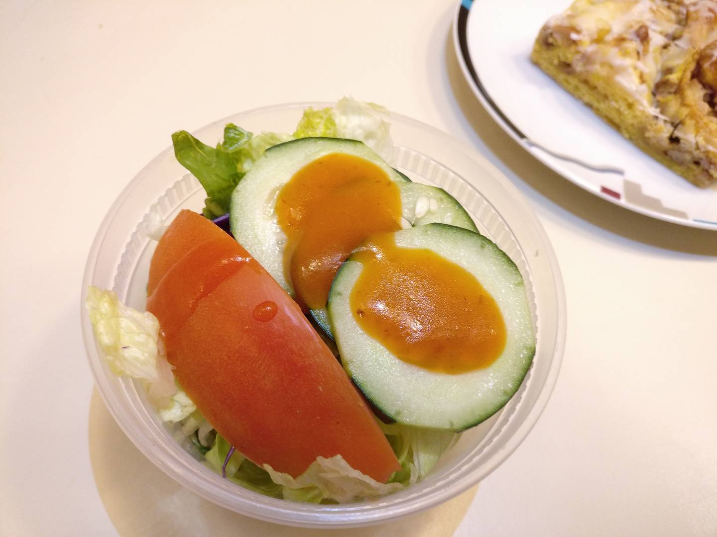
| the red tomato wedge at pixel (257,359) depth | 140mm |
| dist the salad at pixel (319,313) to the red tomato wedge at pixel (257,359) | 25mm |
| depth at pixel (341,441) | 142mm |
| the salad vs pixel (586,427) nearer camera | the salad |
| pixel (184,268) depth | 150mm |
| pixel (491,428) distance from lens | 160mm |
| est. distance pixel (586,427) to pixel (184,268) | 120mm |
